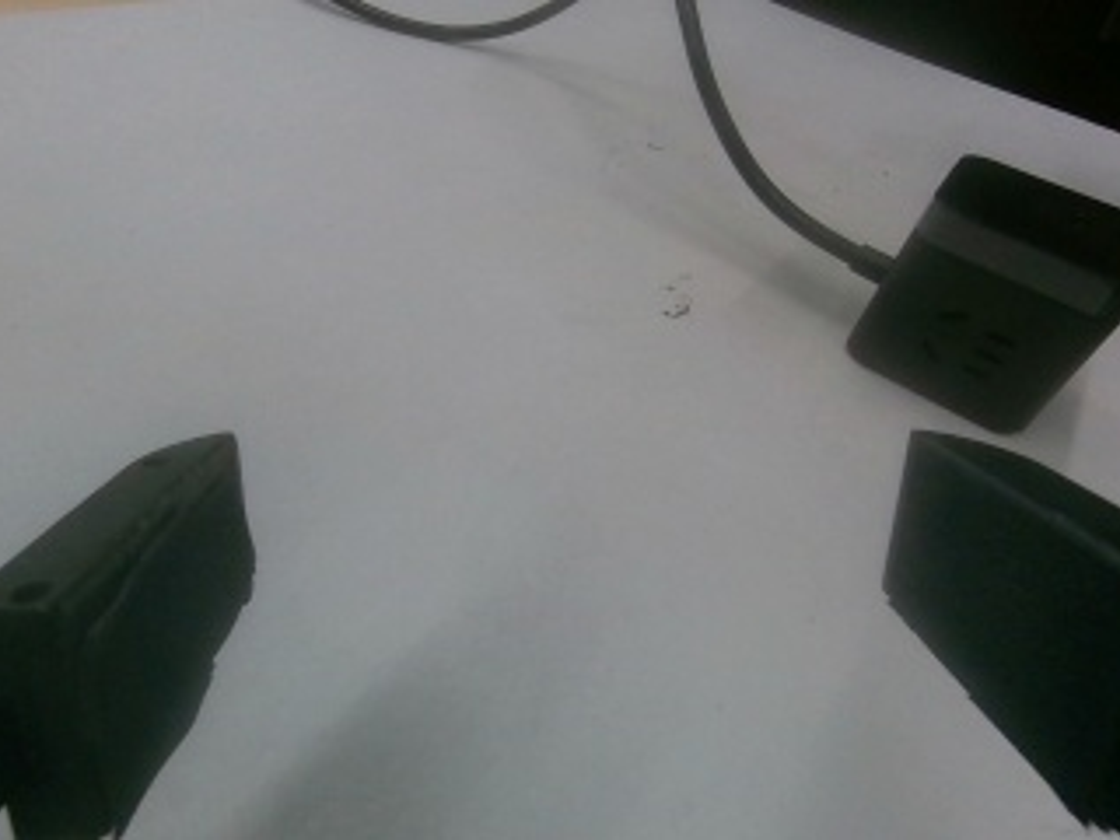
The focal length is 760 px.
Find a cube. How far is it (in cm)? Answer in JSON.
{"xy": [999, 288], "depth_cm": 21.4}
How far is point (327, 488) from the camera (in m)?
0.18
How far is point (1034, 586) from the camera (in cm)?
7.4
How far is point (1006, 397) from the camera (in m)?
0.23
